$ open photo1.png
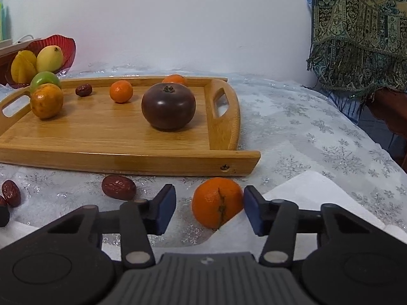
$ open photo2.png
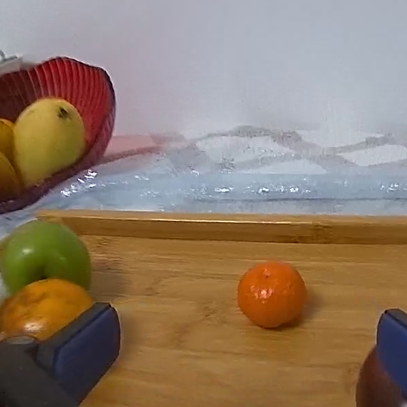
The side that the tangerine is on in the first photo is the left.
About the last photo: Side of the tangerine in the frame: right.
